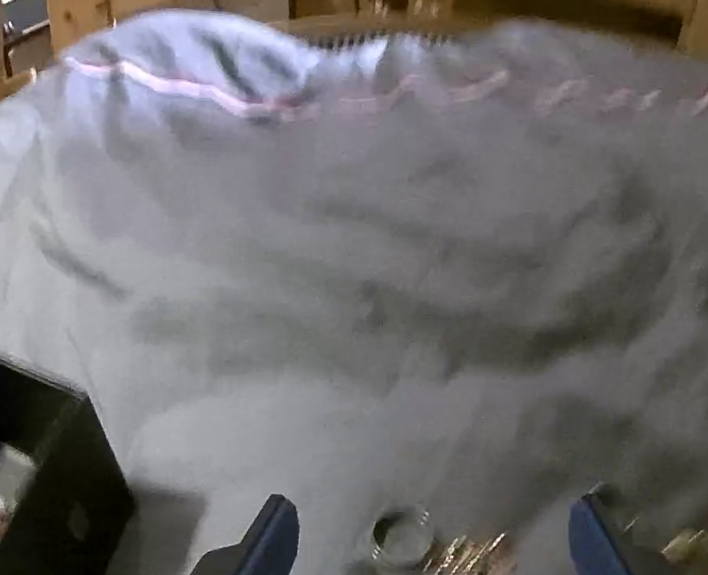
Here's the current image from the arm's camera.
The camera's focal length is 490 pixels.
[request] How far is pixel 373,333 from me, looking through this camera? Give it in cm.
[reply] 20.7 cm.
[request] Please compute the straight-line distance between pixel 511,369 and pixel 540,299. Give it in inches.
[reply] 1.6 in.
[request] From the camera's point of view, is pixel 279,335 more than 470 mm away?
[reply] No.
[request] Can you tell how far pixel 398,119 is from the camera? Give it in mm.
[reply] 363 mm.
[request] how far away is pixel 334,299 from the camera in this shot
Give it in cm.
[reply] 21.7 cm.
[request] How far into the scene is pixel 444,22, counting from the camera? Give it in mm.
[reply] 681 mm.
